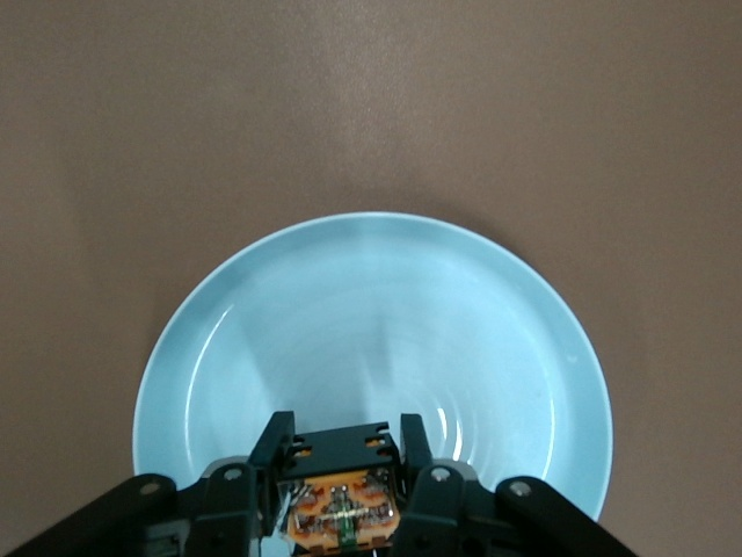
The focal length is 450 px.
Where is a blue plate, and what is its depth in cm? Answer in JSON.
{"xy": [356, 318], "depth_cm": 18.3}
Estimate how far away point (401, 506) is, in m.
0.13
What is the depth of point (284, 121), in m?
0.18
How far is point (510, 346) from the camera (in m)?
0.18
